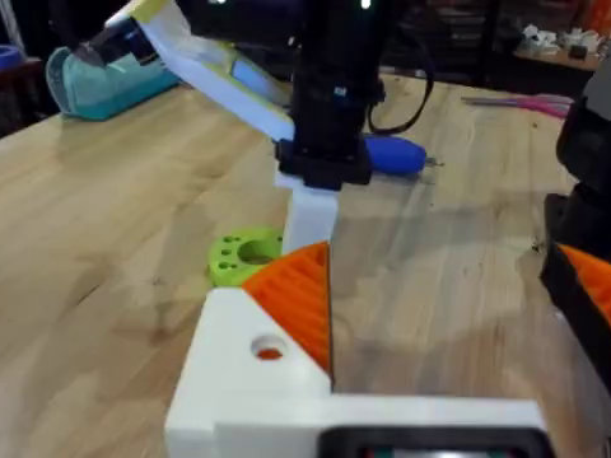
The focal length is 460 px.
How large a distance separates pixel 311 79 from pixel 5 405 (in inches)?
11.74

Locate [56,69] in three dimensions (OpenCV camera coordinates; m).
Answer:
(-0.350, -0.225, 0.675)

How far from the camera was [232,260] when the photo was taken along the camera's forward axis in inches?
16.39

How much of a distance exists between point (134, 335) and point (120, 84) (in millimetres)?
483

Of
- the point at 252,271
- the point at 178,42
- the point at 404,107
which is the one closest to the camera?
the point at 178,42

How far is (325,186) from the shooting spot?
1.038 ft

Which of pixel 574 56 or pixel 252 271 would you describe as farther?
pixel 574 56

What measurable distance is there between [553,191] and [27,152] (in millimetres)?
676

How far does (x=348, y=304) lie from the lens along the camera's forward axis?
1.330 feet

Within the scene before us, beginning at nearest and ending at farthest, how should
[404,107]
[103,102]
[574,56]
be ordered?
[103,102], [404,107], [574,56]

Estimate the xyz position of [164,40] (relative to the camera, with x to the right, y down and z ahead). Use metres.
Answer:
(-0.085, -0.115, 0.288)

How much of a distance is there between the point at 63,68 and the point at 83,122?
0.08m

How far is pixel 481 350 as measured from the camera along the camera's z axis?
1.202 feet

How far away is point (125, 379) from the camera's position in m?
0.34

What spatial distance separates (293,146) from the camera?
0.31m

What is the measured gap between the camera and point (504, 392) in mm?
335

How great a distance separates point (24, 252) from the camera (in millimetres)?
454

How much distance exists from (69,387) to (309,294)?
0.855ft

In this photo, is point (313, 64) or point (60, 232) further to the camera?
point (60, 232)

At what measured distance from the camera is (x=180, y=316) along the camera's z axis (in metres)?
0.39

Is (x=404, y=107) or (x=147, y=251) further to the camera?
(x=404, y=107)

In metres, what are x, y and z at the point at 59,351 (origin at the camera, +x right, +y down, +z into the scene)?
(-0.185, 0.093, 0.359)

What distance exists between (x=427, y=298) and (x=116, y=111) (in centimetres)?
56.0
